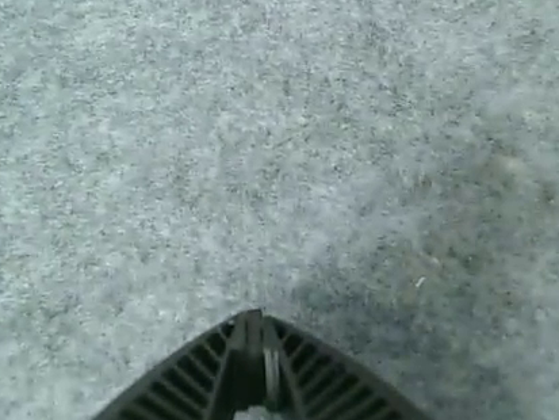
the point at (398, 191) camera range (m) = 0.185
the point at (194, 163) or the point at (240, 361) in front = point at (240, 361)
depth at the point at (14, 16) (m) = 0.221
the point at (23, 42)-the point at (414, 378) closer to camera = point at (414, 378)
the point at (39, 138) z-depth (m) = 0.200
3D dist the point at (23, 42) to the point at (194, 163) (m) = 0.078
